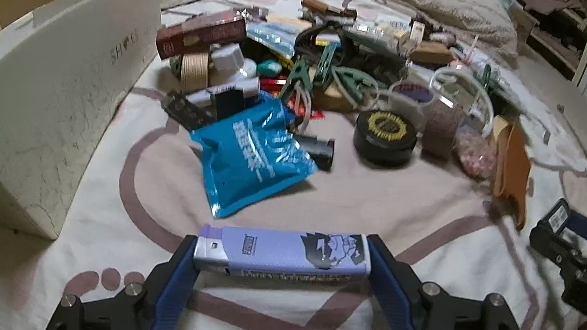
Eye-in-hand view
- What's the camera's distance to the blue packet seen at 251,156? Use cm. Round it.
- approximately 15 cm
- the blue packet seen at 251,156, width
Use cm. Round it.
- approximately 6 cm
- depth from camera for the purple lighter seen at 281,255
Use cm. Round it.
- approximately 10 cm
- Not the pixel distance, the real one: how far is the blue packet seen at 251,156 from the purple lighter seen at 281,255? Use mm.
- approximately 66 mm
